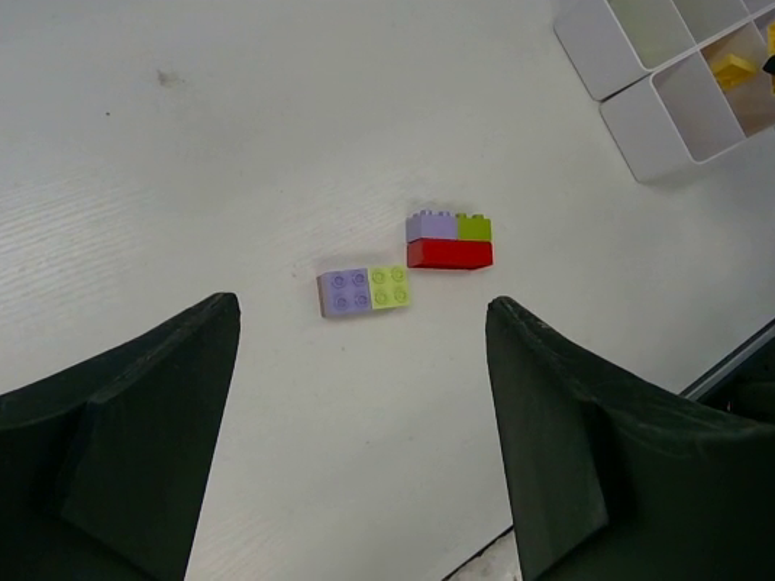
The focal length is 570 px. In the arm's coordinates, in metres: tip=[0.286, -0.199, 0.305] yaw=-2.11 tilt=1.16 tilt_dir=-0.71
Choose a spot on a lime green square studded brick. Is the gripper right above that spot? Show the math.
Lime green square studded brick: at (390, 290)
Where the gripper would land: (230, 354)
Offset right in the image ~ 0.111 m
Offset up in the image ~ 0.048 m
Image right, in the arm's axes = (cos(yaw), sin(yaw)) = (cos(-2.11), sin(-2.11)) = (-0.513, -0.858)
Image up, in the arm's axes = (-sin(yaw), cos(yaw)) = (0.858, -0.513)
Move = offset right * image right + offset up * image up = 0.111 * (-0.513, -0.858) + 0.048 * (0.858, -0.513) = (-0.016, -0.120) m
Goal = tip + move = (0.286, -0.199) + (-0.016, -0.120) = (0.270, -0.319) m
Length of the move = sqrt((-0.016)**2 + (-0.120)**2) = 0.121 m
Lined up (within 0.02 m)? 0.121 >= 0.02, so no
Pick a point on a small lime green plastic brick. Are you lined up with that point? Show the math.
Small lime green plastic brick: at (474, 226)
Where the gripper would land: (230, 354)
Offset right in the image ~ 0.182 m
Offset up in the image ~ 0.103 m
Image right, in the arm's axes = (cos(yaw), sin(yaw)) = (cos(-2.11), sin(-2.11)) = (-0.513, -0.858)
Image up, in the arm's axes = (-sin(yaw), cos(yaw)) = (0.858, -0.513)
Move = offset right * image right + offset up * image up = 0.182 * (-0.513, -0.858) + 0.103 * (0.858, -0.513) = (-0.005, -0.209) m
Goal = tip + move = (0.286, -0.199) + (-0.005, -0.209) = (0.281, -0.408) m
Length of the move = sqrt((-0.005)**2 + (-0.209)**2) = 0.209 m
Lined up (within 0.02 m)? 0.209 >= 0.02, so no
